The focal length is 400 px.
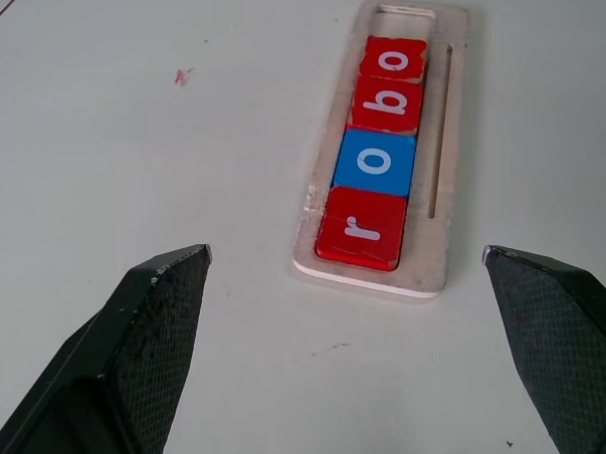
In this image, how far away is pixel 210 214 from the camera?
0.558 feet

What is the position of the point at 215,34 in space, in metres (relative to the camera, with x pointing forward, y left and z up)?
(0.224, 0.049, 0.109)

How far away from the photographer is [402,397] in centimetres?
13.4

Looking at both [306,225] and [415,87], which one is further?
[415,87]

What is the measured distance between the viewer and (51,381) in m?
0.057

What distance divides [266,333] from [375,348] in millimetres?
40

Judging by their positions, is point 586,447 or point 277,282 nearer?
point 586,447

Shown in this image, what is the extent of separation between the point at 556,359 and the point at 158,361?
0.240ft

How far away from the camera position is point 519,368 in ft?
0.278

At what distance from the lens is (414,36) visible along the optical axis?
0.212 meters

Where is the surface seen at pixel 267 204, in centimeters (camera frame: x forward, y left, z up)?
(17.1, 1.5, 1.0)

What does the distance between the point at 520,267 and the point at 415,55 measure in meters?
0.138

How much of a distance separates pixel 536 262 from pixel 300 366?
0.287ft

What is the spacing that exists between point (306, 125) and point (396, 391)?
123mm

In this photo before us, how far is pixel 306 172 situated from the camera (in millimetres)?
178

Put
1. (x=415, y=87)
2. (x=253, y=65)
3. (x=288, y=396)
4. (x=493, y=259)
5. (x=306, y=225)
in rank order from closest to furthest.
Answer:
(x=493, y=259)
(x=288, y=396)
(x=306, y=225)
(x=415, y=87)
(x=253, y=65)

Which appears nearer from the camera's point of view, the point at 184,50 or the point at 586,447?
the point at 586,447

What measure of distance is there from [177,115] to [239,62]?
4.5cm

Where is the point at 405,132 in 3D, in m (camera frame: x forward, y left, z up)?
(0.169, -0.044, 0.041)

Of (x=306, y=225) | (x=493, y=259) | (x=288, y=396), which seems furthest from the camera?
(x=306, y=225)

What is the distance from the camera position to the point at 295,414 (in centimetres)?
13.3

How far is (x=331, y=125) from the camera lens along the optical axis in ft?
0.591

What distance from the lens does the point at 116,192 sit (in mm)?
178
